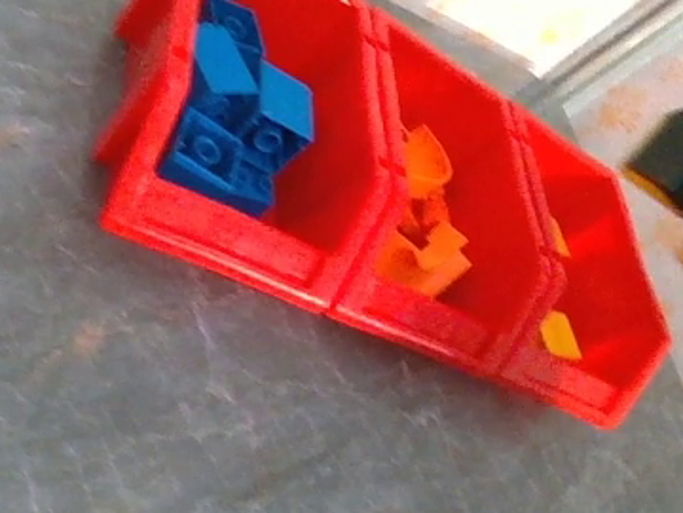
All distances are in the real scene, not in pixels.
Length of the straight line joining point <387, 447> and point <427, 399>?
Around 51 mm, point to point.
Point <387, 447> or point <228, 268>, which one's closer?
The nearer one is point <228, 268>.
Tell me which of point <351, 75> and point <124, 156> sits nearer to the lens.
Point <124, 156>.
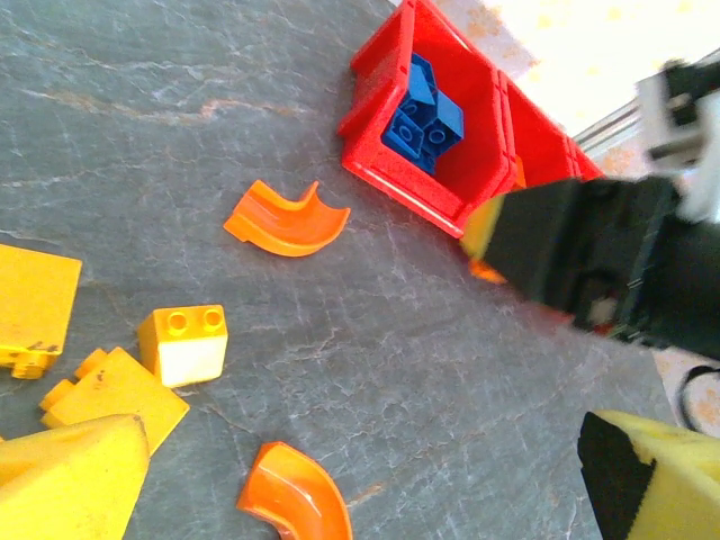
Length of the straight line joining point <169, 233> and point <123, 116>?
Around 74 mm, point to point.
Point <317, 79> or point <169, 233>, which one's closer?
The nearer one is point <169, 233>.
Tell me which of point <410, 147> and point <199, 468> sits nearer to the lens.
Point <199, 468>.
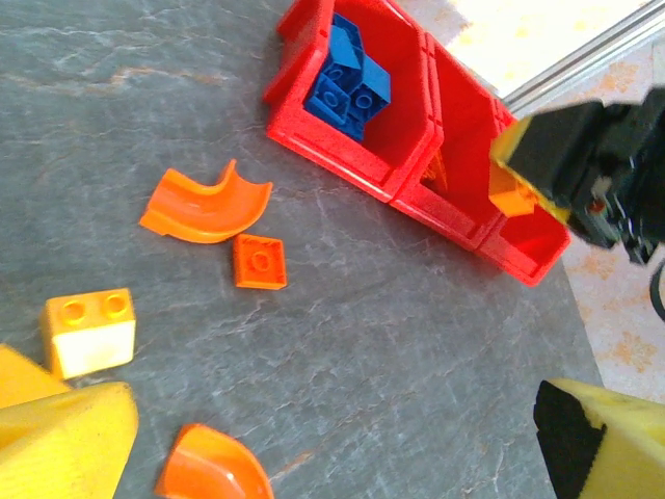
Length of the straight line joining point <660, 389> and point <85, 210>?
Around 723 mm, point to point.
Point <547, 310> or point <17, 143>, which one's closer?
The nearer one is point <17, 143>.
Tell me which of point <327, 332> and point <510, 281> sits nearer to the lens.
Point <327, 332>.
